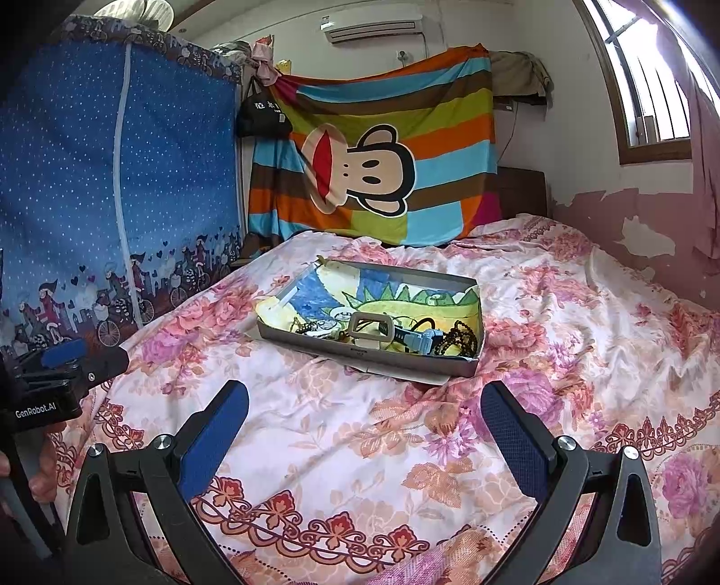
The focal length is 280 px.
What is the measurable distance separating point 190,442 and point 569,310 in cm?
66.6

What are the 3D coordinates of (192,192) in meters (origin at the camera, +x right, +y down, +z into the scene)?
(-0.723, -0.476, 0.950)

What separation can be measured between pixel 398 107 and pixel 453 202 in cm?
75.3

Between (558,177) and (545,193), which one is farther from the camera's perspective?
(545,193)

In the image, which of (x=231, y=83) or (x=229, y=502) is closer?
(x=229, y=502)

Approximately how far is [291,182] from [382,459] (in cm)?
152.3

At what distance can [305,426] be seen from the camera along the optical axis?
264mm

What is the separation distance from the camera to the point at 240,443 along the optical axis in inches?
8.01

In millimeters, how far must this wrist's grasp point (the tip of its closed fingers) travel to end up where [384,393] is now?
225

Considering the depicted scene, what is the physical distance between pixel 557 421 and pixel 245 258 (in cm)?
149.8

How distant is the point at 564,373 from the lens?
0.29m

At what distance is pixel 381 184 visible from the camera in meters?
1.48

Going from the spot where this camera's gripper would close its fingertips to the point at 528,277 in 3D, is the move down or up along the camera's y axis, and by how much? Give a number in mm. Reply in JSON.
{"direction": "up", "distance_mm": 111}

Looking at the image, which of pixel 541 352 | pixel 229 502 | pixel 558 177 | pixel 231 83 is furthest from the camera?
pixel 558 177

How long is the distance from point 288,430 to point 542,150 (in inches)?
85.24

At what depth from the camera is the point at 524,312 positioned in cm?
48.9

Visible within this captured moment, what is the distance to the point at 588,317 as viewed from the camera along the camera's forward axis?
1.424 ft

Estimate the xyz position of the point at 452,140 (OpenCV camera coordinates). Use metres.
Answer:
(0.537, -0.966, 1.369)

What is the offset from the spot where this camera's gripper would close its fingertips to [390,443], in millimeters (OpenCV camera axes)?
(25, 90, 98)

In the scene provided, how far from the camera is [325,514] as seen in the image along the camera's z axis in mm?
157

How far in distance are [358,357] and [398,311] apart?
0.14 metres

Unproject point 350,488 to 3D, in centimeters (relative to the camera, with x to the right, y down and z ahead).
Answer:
(-0.9, 14.4, 18.0)

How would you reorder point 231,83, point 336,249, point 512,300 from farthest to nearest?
point 231,83
point 336,249
point 512,300

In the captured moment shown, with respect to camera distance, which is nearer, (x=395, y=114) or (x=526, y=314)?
(x=526, y=314)

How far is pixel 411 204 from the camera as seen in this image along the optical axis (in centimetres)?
141.5

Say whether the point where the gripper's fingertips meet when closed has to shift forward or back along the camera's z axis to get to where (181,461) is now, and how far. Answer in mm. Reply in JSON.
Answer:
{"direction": "back", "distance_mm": 74}

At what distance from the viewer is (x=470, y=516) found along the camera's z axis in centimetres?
15.4
